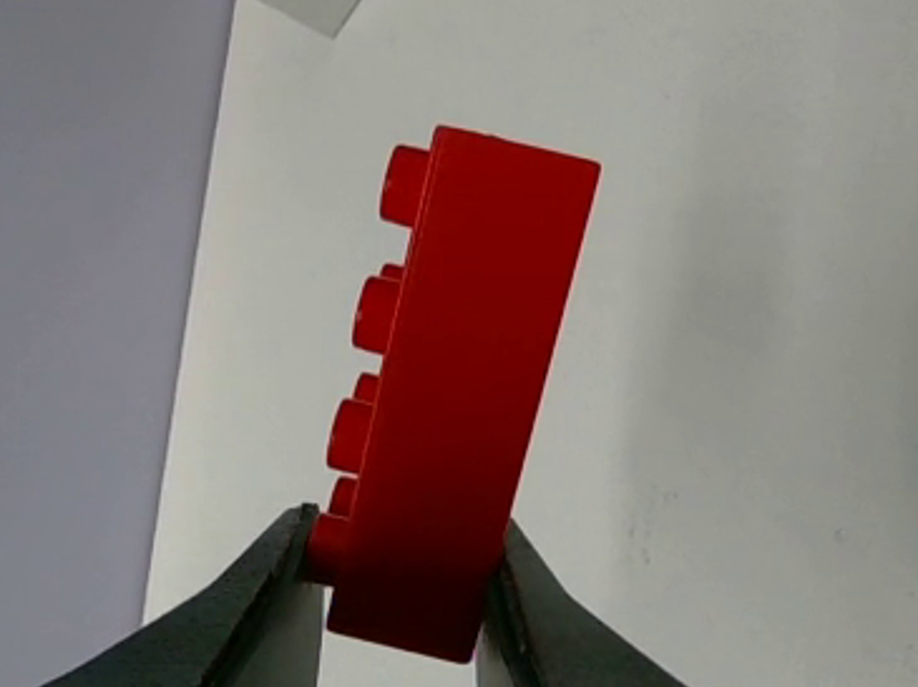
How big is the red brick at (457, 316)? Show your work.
Actual size ≈ 6.3 cm
Edges: (376, 643), (501, 140)
Size in the image = √((501 - 376)² + (643 - 140)²) = 518 px
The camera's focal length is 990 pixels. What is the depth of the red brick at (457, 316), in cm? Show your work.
Distance from the camera = focal length × actual size / size in the image = 990 × 6.3 / 518 = 12.0 cm
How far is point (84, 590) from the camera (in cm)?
52.0
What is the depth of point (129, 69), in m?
0.531
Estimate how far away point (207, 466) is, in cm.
51.8
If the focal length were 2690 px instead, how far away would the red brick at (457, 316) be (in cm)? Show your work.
Distance from the camera = focal length × actual size / size in the image = 2690 × 6.3 / 518 = 32.7 cm
